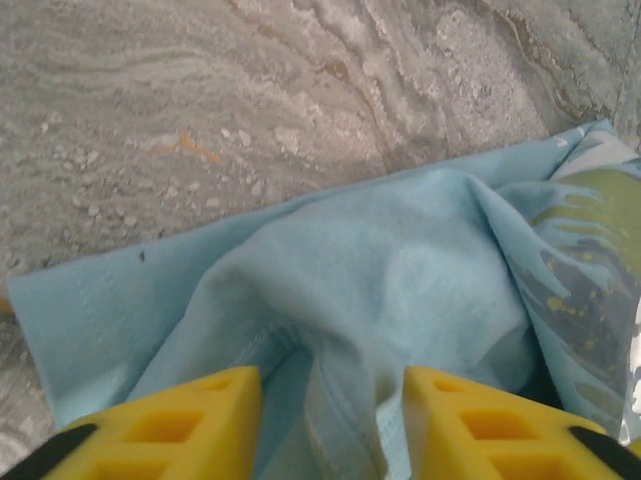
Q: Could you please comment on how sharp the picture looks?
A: The image is somewhat soft and grainy, with the yellow gripper fingers looking blurry.
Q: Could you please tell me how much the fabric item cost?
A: Sorry, the photo can't tell me that.
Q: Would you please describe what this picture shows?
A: A crumpled light blue piece of fabric with a printed patterned area at the right lies on a grey-brown, stone-patterned surface, with two yellow gripper fingers at the bottom edge.
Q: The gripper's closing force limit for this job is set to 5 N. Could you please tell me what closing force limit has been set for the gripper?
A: The gripper's closing force limit is set to 5 N.
Q: Estimate depth: the t-shirt @ (x=401, y=290). Give it in centimetres. Roughly is fine.
A: 12 centimetres
